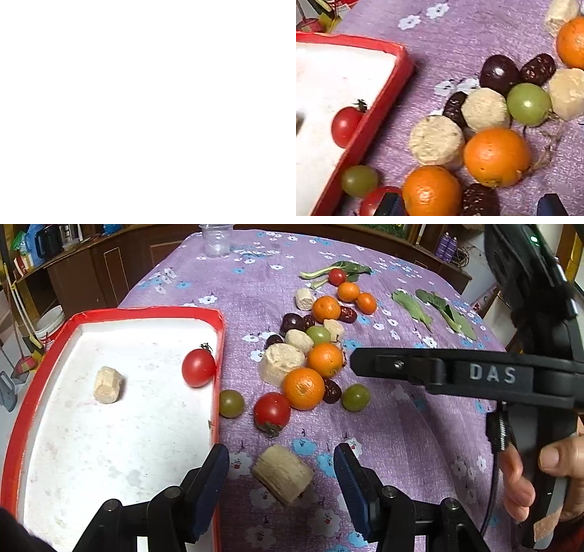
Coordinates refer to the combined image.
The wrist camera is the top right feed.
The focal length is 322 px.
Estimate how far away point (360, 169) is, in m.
0.210
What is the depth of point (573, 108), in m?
0.187
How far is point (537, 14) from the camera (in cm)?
26.0
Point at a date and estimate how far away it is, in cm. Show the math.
Position in the image: (480, 205)
Endpoints: (462, 206), (500, 208)
Size in pixels = √((500 - 462)² + (208 - 206)²) = 38 px
True size ≈ 2.1 cm
Distance = focal length · true size / size in pixels = 322 · 2.1 / 38 = 17.8 cm
